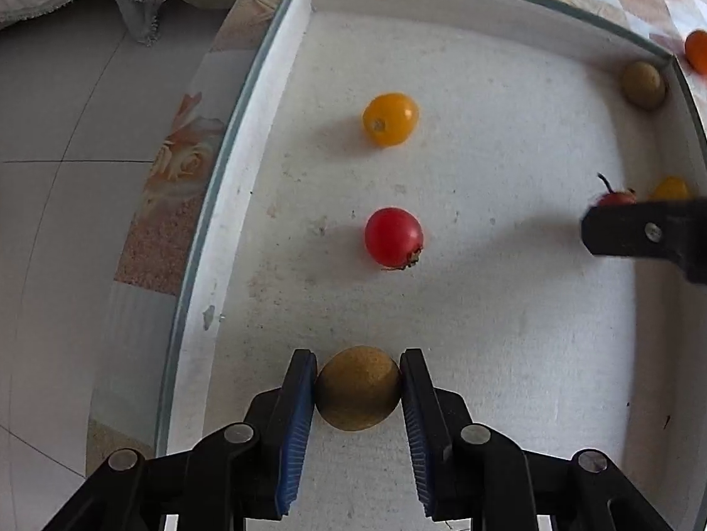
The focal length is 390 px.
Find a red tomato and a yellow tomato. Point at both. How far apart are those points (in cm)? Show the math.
Red tomato: pixel (392, 237), depth: about 12.6 cm
Yellow tomato: pixel (390, 118), depth: about 13.8 cm
Difference in the image plane: about 4.5 cm
Depth difference = 13.8 - 12.6 = 1.2 cm
Straight-line distance = sqrt(difference in the image plane^2 + depth difference^2) = sqrt(4.5^2 + 1.2^2) = 4.7 cm
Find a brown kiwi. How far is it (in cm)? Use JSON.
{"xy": [358, 387], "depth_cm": 10.3}
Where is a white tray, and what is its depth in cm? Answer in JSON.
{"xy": [254, 133], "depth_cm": 14.0}
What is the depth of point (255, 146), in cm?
14.3
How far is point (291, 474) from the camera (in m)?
0.07
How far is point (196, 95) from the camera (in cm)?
16.7
